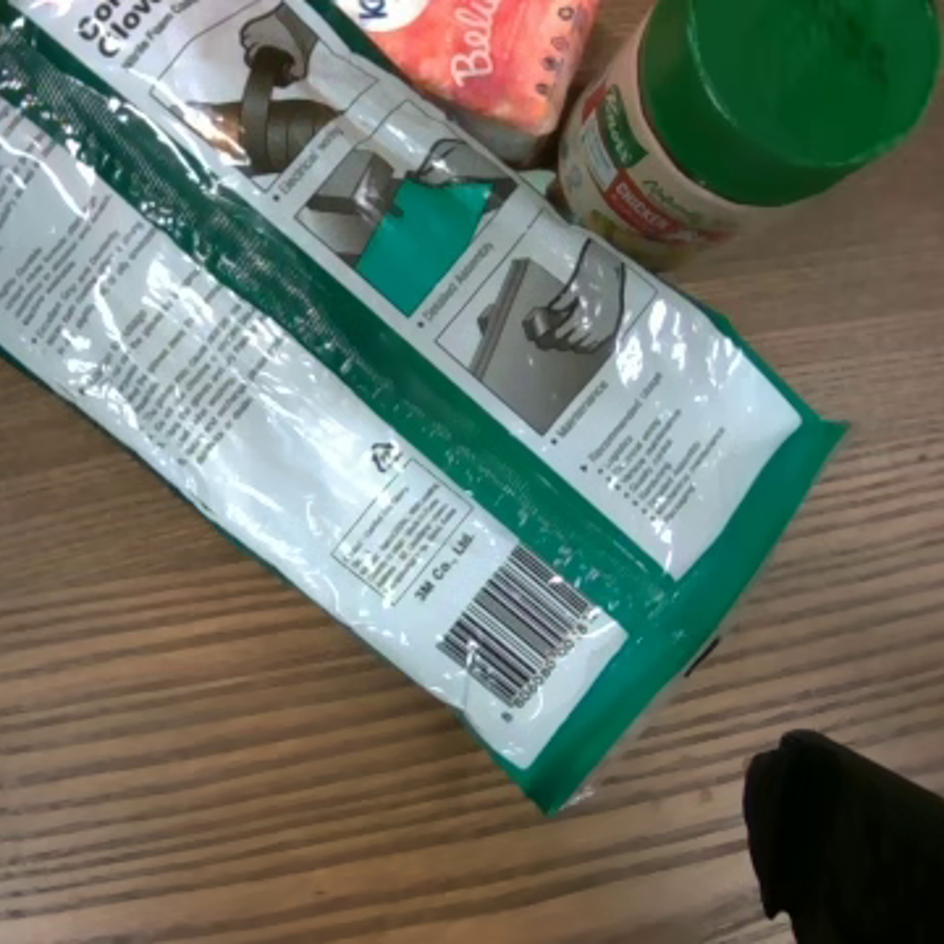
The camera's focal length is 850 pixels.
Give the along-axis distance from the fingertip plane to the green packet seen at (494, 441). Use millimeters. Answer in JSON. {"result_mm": 134}
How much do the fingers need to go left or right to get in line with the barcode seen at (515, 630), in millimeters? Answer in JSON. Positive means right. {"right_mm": 41}
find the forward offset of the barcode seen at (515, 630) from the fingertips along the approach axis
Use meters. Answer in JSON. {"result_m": 0.118}
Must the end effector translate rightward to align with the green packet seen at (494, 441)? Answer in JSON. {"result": true}
